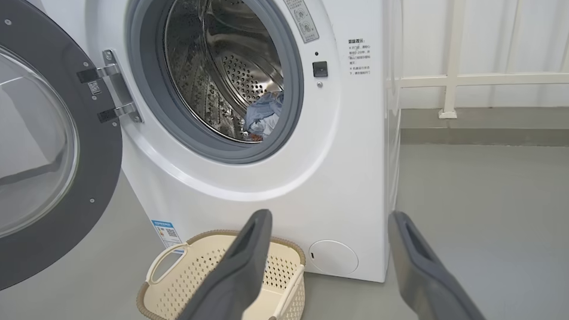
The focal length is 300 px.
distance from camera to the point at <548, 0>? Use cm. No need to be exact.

Its depth is about 86 cm.

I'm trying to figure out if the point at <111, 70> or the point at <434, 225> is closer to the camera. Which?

The point at <111, 70>, by the look of it.

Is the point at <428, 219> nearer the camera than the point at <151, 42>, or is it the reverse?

The point at <151, 42>.

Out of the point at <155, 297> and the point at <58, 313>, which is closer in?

The point at <155, 297> is the nearer one.

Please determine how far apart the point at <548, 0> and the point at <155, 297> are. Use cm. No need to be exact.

About 138 cm, straight-line.

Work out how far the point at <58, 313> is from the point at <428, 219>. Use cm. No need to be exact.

Estimated: 93 cm.

